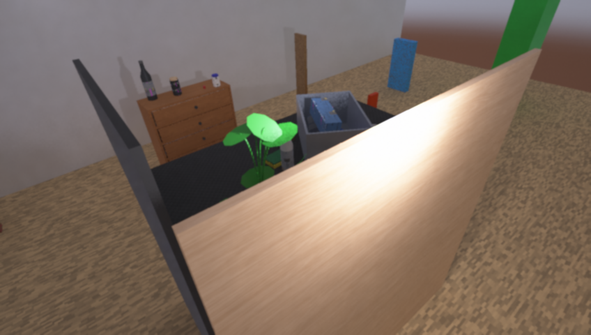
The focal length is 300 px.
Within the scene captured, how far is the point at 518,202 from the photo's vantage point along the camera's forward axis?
7.756 ft

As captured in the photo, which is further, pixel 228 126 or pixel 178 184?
pixel 228 126

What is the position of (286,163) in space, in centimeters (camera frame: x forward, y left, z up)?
(120.2, 3.5, 1.5)

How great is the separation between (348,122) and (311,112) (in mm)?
243

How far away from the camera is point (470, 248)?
2030 mm

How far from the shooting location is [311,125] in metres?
1.377

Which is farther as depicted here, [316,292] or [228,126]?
[228,126]

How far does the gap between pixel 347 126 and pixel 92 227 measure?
2118mm

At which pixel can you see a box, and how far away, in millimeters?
(324, 115), 1235 millimeters

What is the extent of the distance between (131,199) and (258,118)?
2.278 m

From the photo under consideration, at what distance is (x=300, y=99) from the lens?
4.704ft

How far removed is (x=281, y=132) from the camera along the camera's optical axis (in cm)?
78.6

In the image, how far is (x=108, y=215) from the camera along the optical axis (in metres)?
2.437

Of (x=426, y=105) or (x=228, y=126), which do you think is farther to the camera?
(x=228, y=126)

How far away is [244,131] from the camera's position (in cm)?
77.1

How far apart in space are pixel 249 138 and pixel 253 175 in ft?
2.051

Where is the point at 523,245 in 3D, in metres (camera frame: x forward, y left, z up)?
(2.036, -1.534, -0.524)

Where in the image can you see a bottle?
(287, 155)

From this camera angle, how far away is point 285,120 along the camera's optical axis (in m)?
1.591
